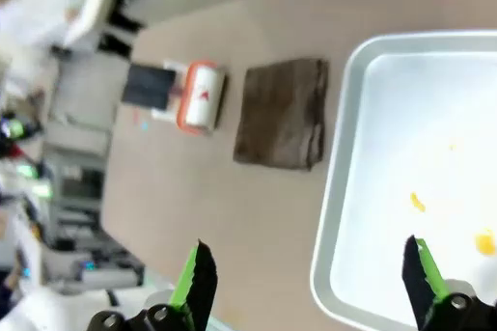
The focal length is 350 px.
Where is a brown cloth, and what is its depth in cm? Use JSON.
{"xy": [280, 134], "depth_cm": 51.5}
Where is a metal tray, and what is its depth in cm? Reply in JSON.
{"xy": [469, 122], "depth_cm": 36.2}
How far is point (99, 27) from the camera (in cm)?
143.2
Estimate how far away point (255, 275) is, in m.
0.52
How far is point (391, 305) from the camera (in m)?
0.38
